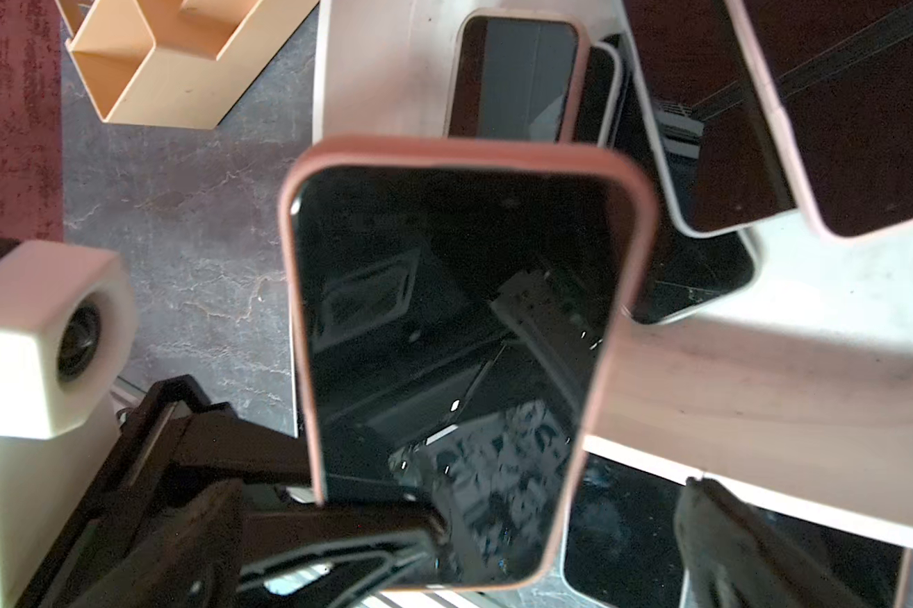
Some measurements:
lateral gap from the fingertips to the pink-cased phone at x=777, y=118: right: 15cm
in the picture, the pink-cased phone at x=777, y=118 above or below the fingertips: above
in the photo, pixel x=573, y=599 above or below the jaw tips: below
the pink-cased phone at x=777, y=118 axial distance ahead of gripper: 16cm
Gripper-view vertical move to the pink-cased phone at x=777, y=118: up
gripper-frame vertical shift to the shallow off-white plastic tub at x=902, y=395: down: 7cm
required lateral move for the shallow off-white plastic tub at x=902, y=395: right
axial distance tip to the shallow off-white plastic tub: 11cm
